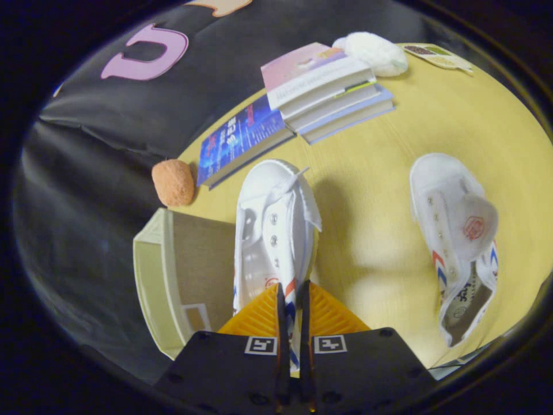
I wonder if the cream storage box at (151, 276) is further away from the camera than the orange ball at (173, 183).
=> No
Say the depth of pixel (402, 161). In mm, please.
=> 205 millimetres
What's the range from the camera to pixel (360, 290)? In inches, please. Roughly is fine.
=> 8 inches
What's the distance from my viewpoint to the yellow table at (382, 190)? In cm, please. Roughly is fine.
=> 22 centimetres
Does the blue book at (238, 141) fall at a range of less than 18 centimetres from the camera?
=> No
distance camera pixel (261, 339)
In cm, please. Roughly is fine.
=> 6 centimetres
